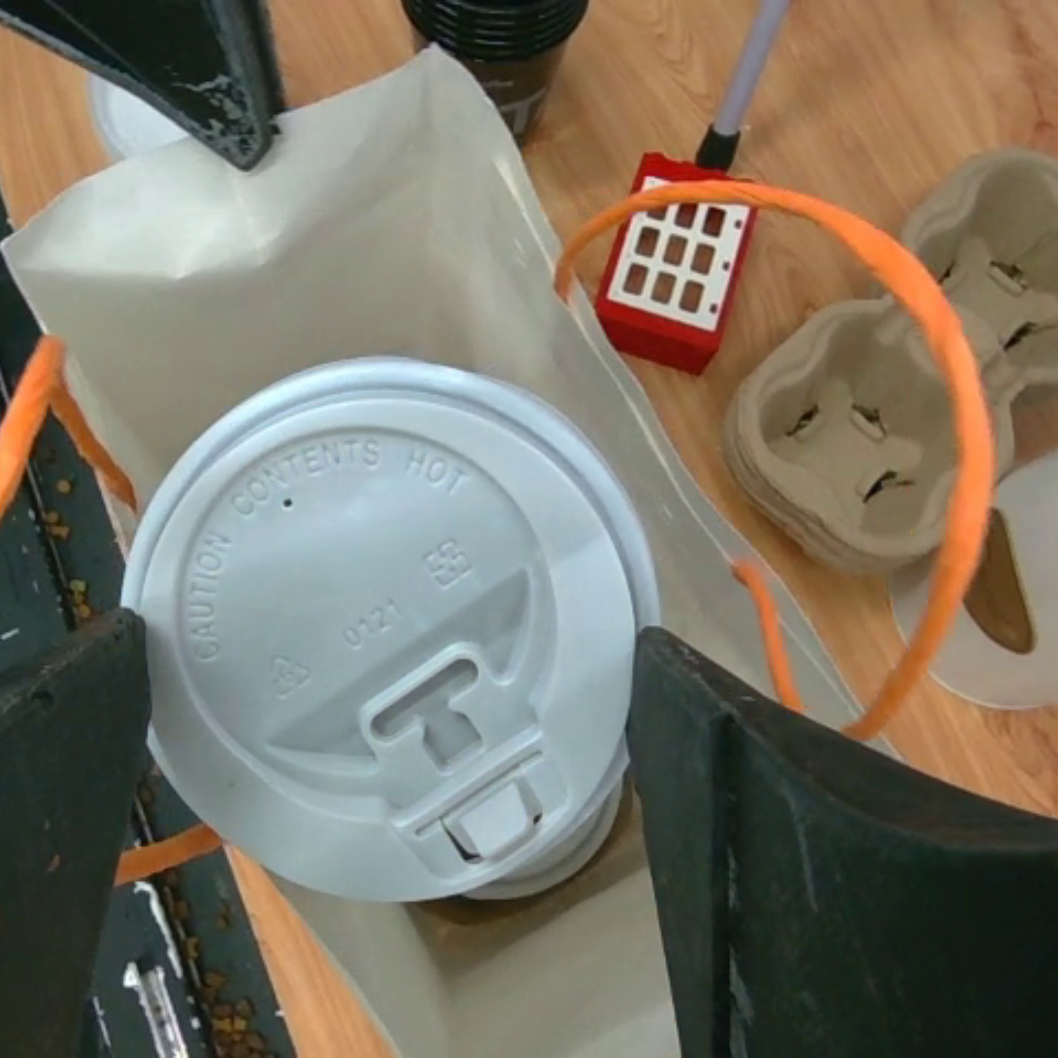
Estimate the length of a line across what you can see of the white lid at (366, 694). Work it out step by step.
True size ≈ 8.2 cm
Edges: (317, 889), (449, 368)
Size in the image = √((449 − 317)² + (889 − 368)²) = 537 px
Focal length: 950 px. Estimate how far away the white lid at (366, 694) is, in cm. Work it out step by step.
Depth = focal length × true size / size in the image = 950 × 8.2 / 537 = 14.5 cm
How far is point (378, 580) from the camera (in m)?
0.144
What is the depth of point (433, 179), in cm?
23.1
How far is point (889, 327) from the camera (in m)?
0.421
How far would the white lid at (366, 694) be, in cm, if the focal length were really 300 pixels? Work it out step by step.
Depth = focal length × true size / size in the image = 300 × 8.2 / 537 = 4.6 cm
